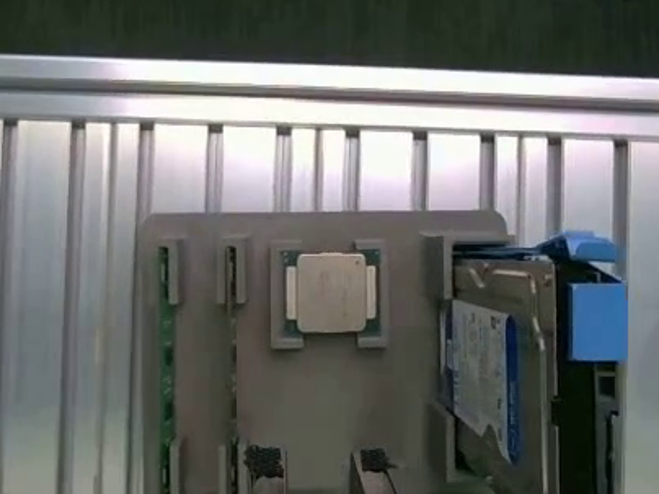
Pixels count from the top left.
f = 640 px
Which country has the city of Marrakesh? Morocco
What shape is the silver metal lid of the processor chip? Roughly square with rounded corners
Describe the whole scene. A grey holder with computer parts slotted into it sits on a ridged silver metal surface. It holds two thin green circuit boards, a processor chip and a hard drive with blue plastic parts beside it. Two gripper fingers reach in from the bottom edge, and the area at the top is dark.
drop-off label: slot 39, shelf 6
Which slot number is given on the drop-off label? Slot 39
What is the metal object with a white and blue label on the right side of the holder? It is a hard drive.
Distance of the spot at x=416, y=220 relative to the ram located at x=162, y=383 (cm)? Roughly is fine. Number only. 17
